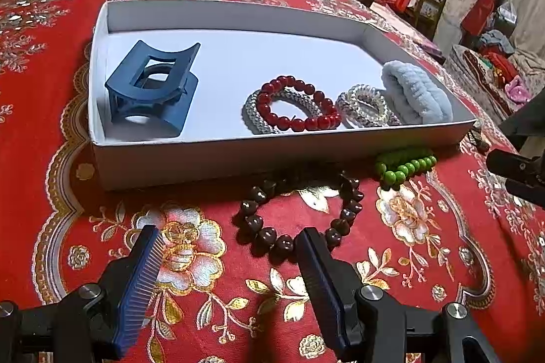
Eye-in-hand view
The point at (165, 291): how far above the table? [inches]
0.0 inches
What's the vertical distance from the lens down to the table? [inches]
5.2 inches
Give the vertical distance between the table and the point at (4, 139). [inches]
0.0 inches
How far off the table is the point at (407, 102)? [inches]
0.7 inches
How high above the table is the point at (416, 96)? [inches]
1.2 inches
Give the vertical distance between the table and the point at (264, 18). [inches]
0.7 inches
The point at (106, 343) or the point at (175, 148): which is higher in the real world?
the point at (106, 343)
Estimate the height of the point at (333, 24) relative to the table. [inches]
0.8 inches
